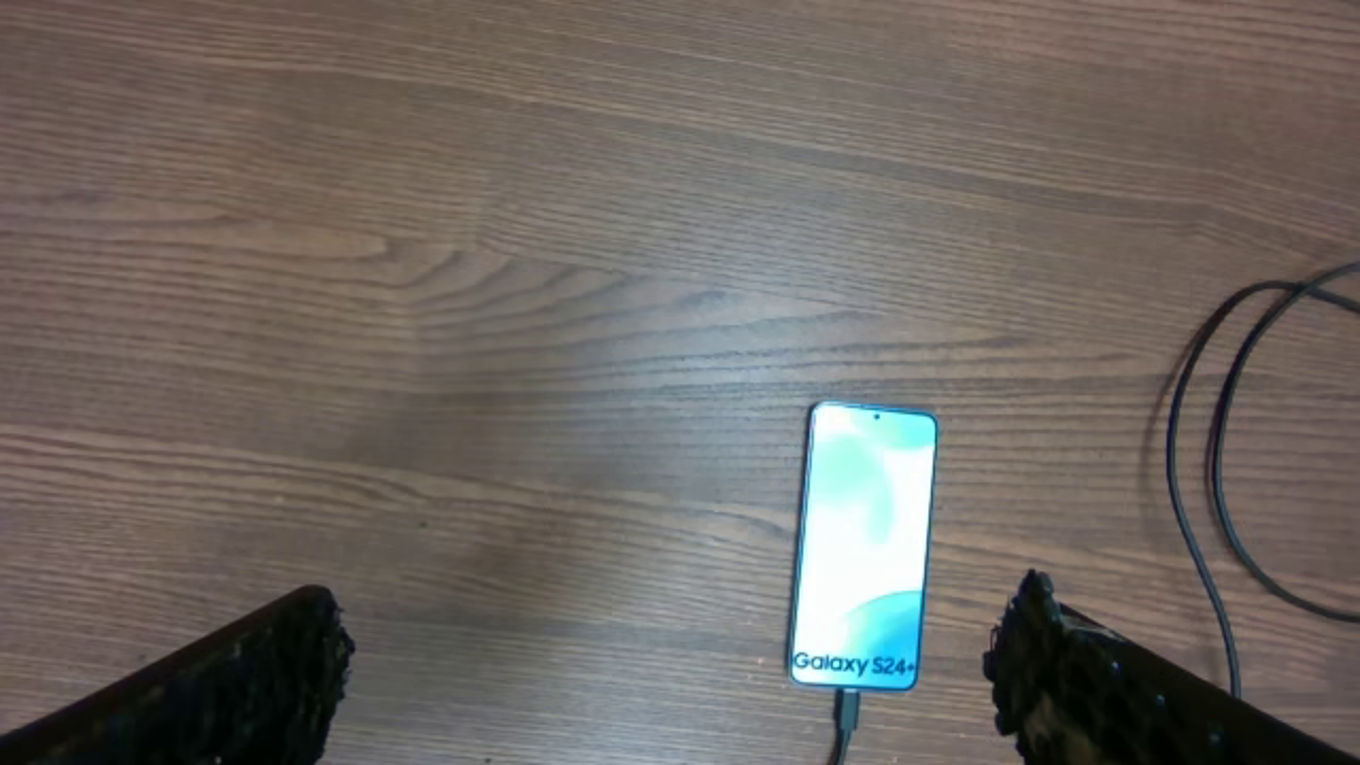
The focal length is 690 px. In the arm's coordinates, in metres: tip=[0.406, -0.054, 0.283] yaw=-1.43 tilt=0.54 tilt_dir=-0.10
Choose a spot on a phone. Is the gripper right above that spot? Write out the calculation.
Phone: pixel (857, 623)
Where the gripper would land: (606, 481)
Error right in the picture ≈ 0.140 m
Error up in the picture ≈ -0.079 m
Picture right, in the arm's axes = (cos(yaw), sin(yaw)) = (cos(-1.43), sin(-1.43)) = (0.140, -0.990)
Picture up, in the arm's axes = (-sin(yaw), cos(yaw)) = (0.990, 0.140)
Move = error right × picture right + error up × picture up = 0.140 × (0.140, -0.990) + (-0.079) × (0.990, 0.140) = (-0.059, -0.150) m
Target = tip + move = (0.406, -0.054) + (-0.059, -0.150) = (0.347, -0.204) m
Distance to move = √((-0.059)² + (-0.150)²) = 0.161 m
Lined up (within 0.02 m)? 0.161 ≥ 0.02, so no
